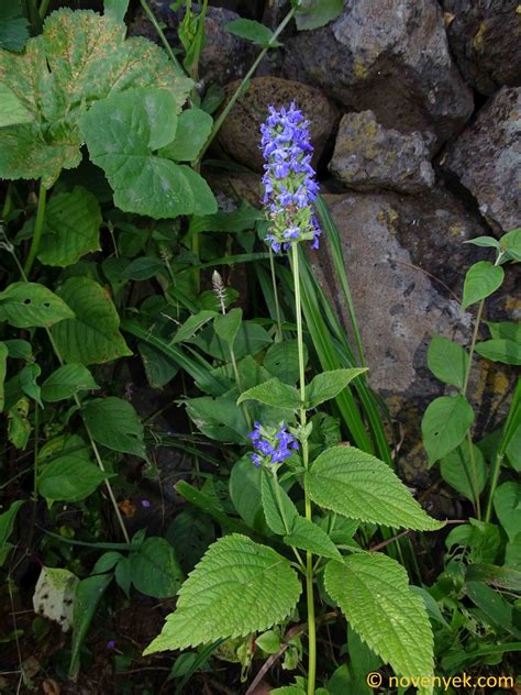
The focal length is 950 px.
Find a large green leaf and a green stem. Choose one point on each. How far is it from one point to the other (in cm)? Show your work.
Large green leaf: pixel (230, 595), depth ≈ 57.1 cm
Green stem: pixel (245, 81), depth ≈ 81.2 cm
Offset across the image ≈ 37.6 cm
Depth offset = 81.2 − 57.1 = 24.1 cm
Total distance = √(offset across the image² + depth offset²) = √(37.6² + 24.1²) = 44.7 cm
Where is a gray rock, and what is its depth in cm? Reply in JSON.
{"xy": [411, 300], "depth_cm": 87.1}
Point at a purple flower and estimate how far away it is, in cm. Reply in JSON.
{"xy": [288, 178], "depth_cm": 60.5}
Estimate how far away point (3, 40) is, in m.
0.754
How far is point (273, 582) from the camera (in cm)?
59.1
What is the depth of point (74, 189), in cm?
80.9
